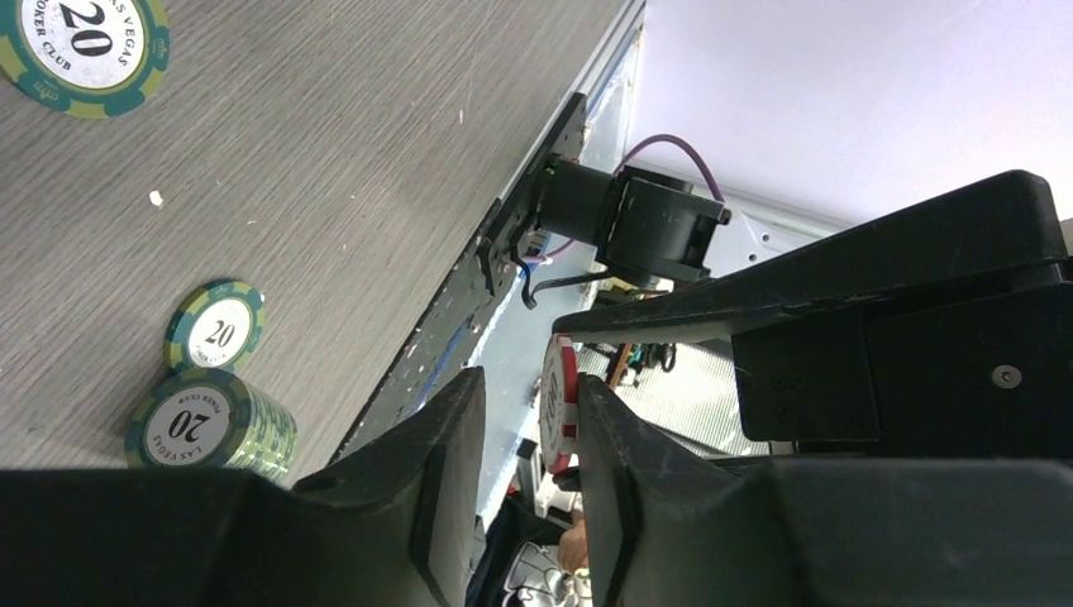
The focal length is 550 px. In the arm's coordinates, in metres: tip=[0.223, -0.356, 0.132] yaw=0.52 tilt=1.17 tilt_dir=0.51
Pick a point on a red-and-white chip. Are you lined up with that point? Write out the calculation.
Red-and-white chip: at (561, 359)
Where the gripper would land, going straight down: (196, 254)
Offset right in the picture: about 0.005 m
Offset up in the picture: about 0.004 m
Picture right, in the arm's axes = (cos(yaw), sin(yaw)) = (cos(0.52), sin(0.52)) = (0.868, 0.497)
Picture up, in the arm's axes = (-sin(yaw), cos(yaw)) = (-0.497, 0.868)
Move = offset right * picture right + offset up * picture up = 0.005 * (0.868, 0.497) + 0.004 * (-0.497, 0.868) = (0.002, 0.006) m
Target = tip + move = (0.223, -0.356) + (0.002, 0.006) = (0.225, -0.350) m
Length of the move = sqrt(0.002^2 + 0.006^2) = 0.006 m
Lined up (within 0.02 m)? 0.006 < 0.02, so yes
